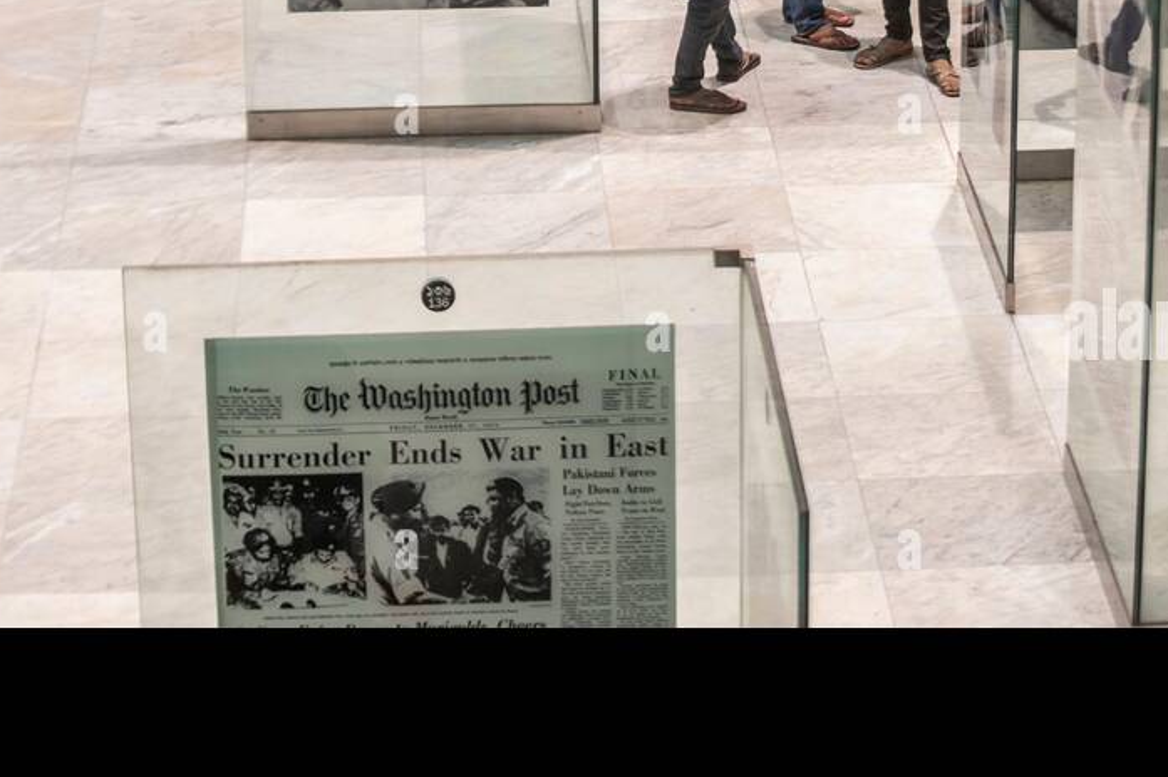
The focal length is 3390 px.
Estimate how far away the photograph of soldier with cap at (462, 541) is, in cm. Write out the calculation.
Opposite edges: (365, 539), (552, 539)
Actual size ≈ 38.9 cm
Apparent size = 552 - 365 = 187 px
Distance from the camera = focal length · actual size / apparent size = 3390 · 38.9 / 187 = 705.2 cm
